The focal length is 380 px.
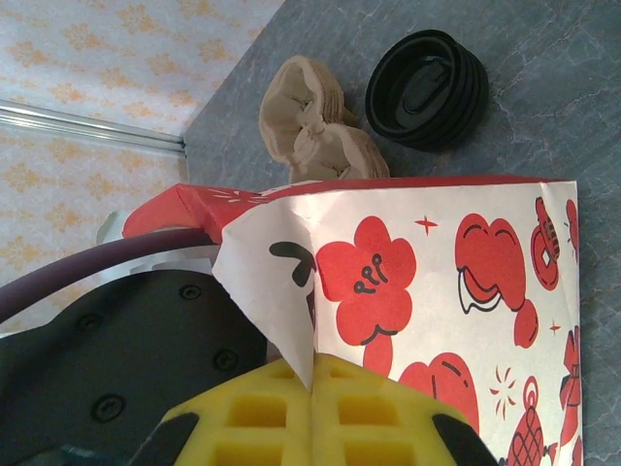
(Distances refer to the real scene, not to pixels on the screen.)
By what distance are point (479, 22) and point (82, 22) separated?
56.2 cm

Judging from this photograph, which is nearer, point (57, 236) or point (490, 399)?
point (490, 399)

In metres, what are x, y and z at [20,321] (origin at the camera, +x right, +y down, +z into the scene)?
(-0.498, 0.156, 0.637)

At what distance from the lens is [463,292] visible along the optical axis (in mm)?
144

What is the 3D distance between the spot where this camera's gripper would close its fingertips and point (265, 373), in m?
0.019

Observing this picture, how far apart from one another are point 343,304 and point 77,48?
0.707 meters

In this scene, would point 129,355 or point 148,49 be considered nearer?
point 129,355

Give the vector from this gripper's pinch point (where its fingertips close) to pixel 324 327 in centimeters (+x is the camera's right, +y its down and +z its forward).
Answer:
(0.2, -1.0, 0.4)

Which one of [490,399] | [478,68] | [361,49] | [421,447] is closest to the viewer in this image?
[421,447]

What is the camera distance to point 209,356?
0.094 m

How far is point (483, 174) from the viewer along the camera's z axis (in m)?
0.321

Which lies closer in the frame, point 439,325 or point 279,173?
point 439,325

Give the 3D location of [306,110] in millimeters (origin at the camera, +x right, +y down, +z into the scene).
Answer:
(-10, -144, 456)

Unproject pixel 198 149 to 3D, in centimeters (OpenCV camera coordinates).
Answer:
(-23.6, -16.2, 76.9)

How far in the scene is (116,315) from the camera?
100 millimetres

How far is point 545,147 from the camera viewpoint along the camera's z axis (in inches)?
11.24

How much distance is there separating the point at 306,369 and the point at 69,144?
852 millimetres

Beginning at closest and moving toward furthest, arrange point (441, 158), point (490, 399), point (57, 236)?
point (490, 399) → point (441, 158) → point (57, 236)

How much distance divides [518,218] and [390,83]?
0.651ft

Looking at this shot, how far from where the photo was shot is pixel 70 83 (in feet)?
2.201

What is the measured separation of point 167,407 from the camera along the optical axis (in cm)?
8.3

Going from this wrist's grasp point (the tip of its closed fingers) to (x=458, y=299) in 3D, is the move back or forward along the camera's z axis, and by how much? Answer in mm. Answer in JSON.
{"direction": "forward", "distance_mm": 48}

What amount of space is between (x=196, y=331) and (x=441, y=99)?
0.899 feet

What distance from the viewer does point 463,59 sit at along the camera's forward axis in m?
0.277

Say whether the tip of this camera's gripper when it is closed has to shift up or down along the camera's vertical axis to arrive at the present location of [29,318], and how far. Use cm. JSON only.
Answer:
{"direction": "down", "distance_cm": 11.7}

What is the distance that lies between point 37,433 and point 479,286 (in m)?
0.145

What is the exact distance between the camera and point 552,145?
0.925ft
